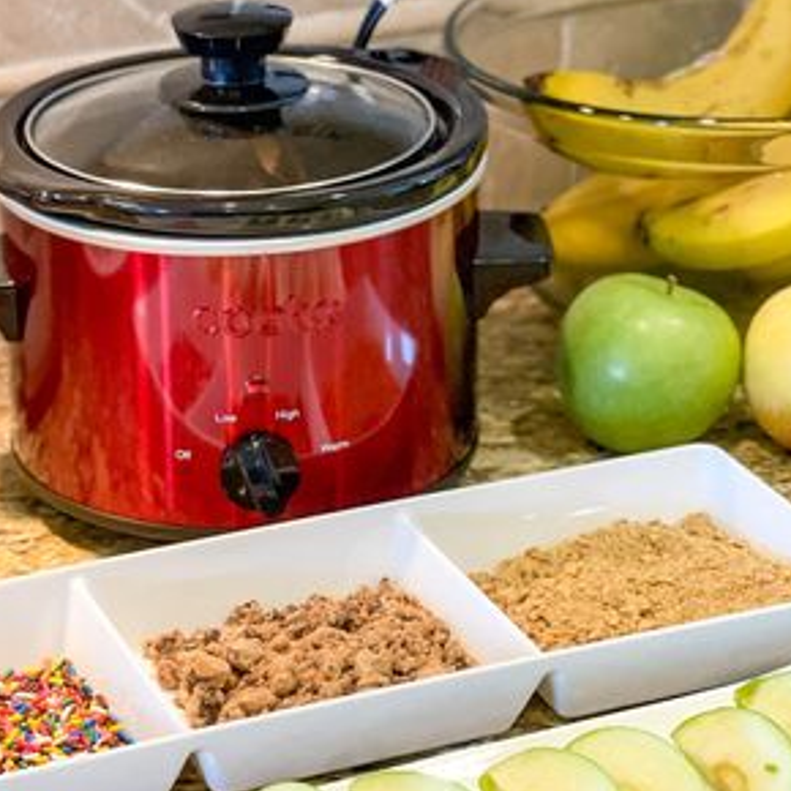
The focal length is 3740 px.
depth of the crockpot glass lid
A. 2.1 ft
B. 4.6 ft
B. 4.6 ft
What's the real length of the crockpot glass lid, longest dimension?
0.5 ft
